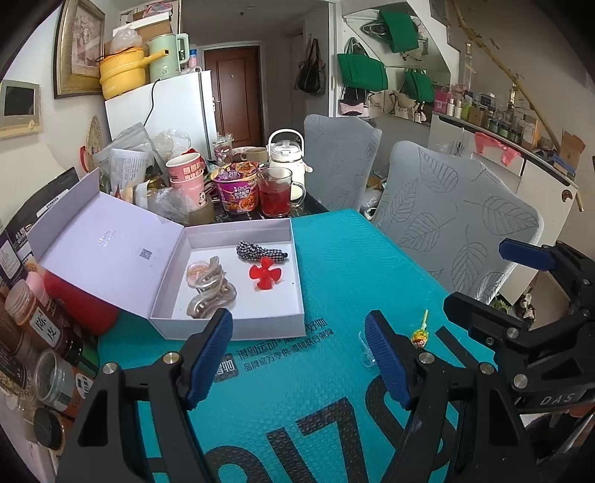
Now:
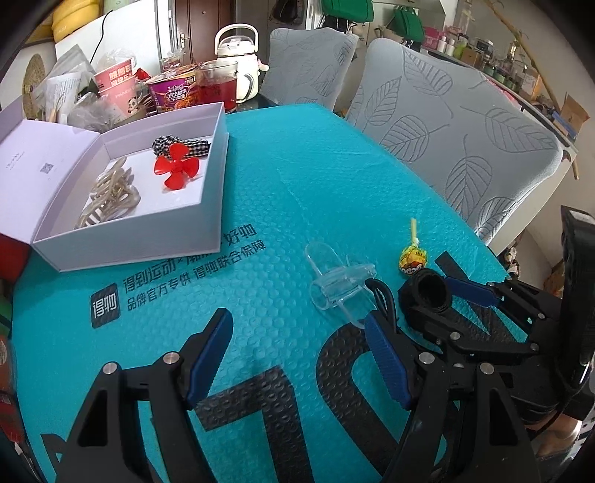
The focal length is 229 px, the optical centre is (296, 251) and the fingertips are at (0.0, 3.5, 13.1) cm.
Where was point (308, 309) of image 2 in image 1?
[360, 368]
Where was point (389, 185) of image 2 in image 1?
[408, 282]
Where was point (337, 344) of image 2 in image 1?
[376, 385]
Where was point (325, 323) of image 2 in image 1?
[370, 375]
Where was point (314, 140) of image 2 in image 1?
[356, 249]
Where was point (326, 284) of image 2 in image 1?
[371, 354]
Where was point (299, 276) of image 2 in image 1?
[355, 350]
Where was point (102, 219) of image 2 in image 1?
[207, 307]
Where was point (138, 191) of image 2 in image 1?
[234, 287]
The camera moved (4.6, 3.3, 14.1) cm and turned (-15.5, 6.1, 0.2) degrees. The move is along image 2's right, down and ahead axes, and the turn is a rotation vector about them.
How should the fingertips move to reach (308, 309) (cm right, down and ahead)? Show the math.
Match in image 1: (360, 368)
Lens distortion: too large to triangulate
Depth ≈ 16.7 cm
Right of the camera = (x - centre x) · depth / focal length = (308 - 296) · 16.7 / 229 = 0.9 cm
Down from the camera = (y - centre y) · depth / focal length = (309 - 251) · 16.7 / 229 = 4.2 cm
Offset = (right, down, depth) - fingertips = (0.9, 4.2, 16.7) - (0.0, 3.5, 13.1) = (0.9, 0.7, 3.6) cm
Would closing now pinch that exact spot? no
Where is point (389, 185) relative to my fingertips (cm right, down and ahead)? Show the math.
Match in image 1: (408, 282)
Lens distortion: too large to triangulate
Depth ≈ 25.3 cm
Right of the camera ≈ 11.3 cm
Down from the camera ≈ -8.0 cm
Offset = (right, down, depth) - fingertips = (11.3, -8.0, 25.3) - (0.0, 3.5, 13.1) = (11.3, -11.5, 12.2) cm
Would closing now pinch that exact spot? no
